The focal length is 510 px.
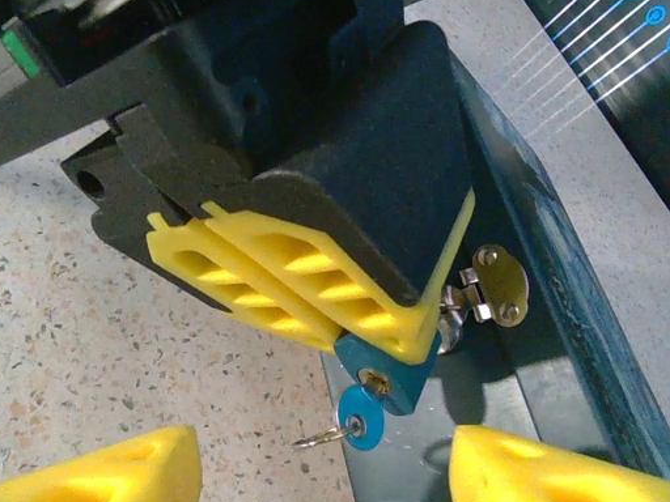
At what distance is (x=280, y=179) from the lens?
0.218 ft

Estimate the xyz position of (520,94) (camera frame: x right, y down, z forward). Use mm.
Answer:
(169, -143, 474)

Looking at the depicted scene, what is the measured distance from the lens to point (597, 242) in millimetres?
418

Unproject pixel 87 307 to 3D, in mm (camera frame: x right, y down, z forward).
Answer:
(-88, 20, 178)

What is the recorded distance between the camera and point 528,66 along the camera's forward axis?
51.9 centimetres

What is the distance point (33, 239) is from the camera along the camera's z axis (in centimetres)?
17.9

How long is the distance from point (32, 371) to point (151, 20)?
0.451 ft

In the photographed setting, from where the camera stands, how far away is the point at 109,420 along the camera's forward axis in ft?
0.540

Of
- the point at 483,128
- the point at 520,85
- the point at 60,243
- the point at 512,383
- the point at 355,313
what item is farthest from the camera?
the point at 520,85

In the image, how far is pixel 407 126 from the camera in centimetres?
8.7

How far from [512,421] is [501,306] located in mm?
29

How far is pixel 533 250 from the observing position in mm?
139

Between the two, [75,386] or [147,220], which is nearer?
[147,220]

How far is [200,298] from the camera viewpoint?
0.113 metres

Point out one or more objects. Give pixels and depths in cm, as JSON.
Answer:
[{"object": "tiny key", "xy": [357, 421], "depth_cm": 11.3}, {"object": "padlock", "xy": [391, 371], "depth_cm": 11.5}]

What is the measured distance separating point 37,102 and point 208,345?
0.139m

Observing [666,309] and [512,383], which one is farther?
[666,309]

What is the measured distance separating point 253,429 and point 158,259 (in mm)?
113
